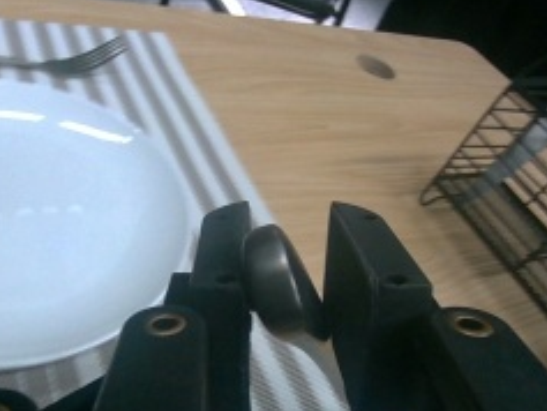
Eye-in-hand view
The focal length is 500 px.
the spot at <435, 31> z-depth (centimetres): 165
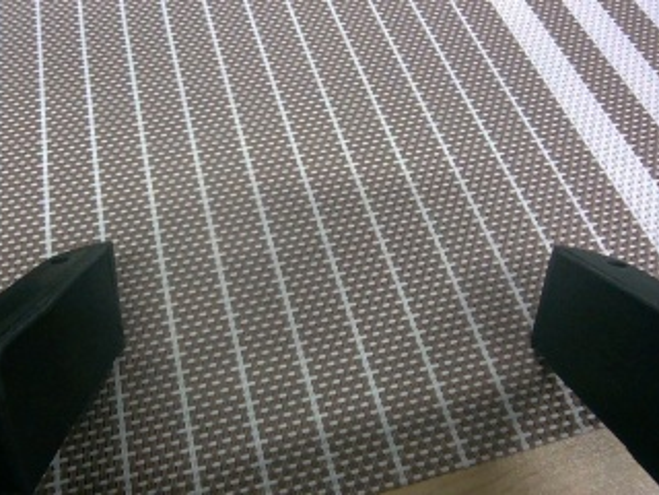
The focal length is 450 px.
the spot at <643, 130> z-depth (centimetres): 13
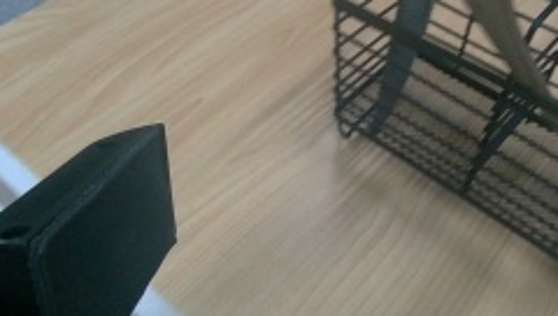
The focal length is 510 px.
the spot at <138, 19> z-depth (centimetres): 44
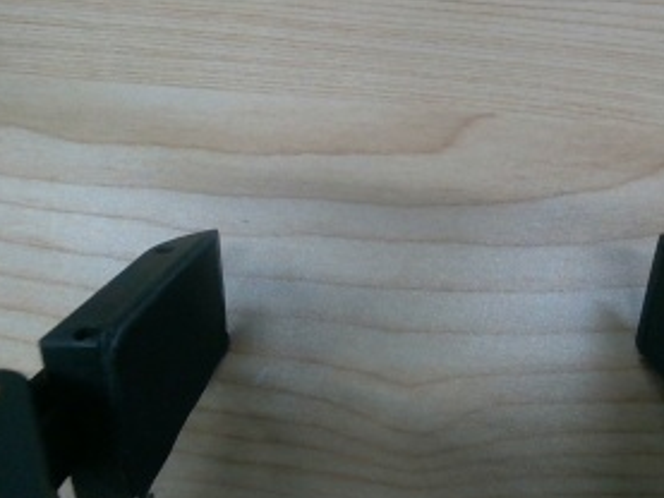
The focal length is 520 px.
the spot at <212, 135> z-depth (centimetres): 14
